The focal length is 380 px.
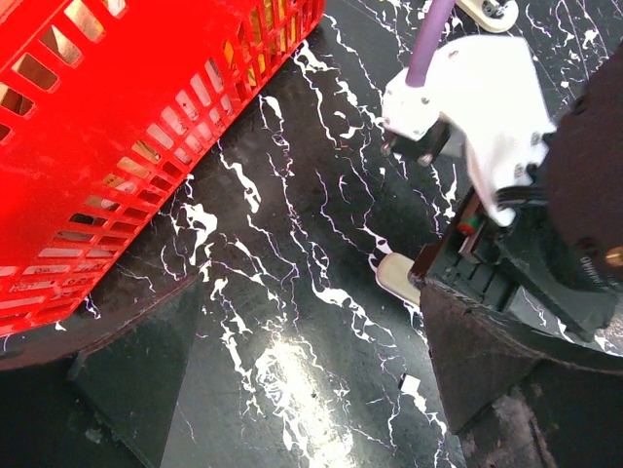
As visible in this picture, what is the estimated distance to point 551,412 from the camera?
6.8cm

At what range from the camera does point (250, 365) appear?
0.332 meters

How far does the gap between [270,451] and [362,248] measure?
19.1cm

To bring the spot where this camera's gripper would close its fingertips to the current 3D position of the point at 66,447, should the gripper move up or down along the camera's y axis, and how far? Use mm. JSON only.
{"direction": "down", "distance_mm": 20}

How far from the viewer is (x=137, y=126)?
0.239 metres

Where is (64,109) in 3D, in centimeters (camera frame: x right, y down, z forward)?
(-12.2, -6.3, 18.4)

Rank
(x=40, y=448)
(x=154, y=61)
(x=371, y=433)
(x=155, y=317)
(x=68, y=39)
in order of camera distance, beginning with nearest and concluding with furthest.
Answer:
(x=40, y=448), (x=155, y=317), (x=68, y=39), (x=154, y=61), (x=371, y=433)

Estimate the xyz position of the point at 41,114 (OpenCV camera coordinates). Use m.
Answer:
(-0.127, -0.057, 0.175)

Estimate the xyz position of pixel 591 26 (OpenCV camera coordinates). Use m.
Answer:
(0.264, -0.200, 0.357)

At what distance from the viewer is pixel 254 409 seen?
0.326 meters

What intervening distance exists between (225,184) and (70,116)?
17.2cm

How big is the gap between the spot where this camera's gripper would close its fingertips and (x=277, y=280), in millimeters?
195

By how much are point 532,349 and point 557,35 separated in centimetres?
39.8

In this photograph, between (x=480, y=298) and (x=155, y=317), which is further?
(x=480, y=298)

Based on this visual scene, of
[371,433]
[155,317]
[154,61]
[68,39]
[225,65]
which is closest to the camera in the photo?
[155,317]

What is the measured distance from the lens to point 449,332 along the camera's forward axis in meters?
0.117

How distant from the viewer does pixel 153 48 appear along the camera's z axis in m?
0.206

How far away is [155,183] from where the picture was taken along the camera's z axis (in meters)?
0.311

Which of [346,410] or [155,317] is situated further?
[346,410]

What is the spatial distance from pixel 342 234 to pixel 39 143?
0.755 feet

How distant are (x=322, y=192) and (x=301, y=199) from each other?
0.021 m

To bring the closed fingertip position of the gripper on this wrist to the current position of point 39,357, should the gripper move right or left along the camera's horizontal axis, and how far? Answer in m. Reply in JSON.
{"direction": "left", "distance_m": 0.049}

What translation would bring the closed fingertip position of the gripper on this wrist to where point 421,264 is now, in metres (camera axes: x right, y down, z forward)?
(0.053, -0.007, 0.030)

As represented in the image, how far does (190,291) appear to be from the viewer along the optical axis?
138mm

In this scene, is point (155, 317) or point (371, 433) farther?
point (371, 433)

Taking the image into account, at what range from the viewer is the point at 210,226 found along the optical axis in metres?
0.353

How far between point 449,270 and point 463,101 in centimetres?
7.3
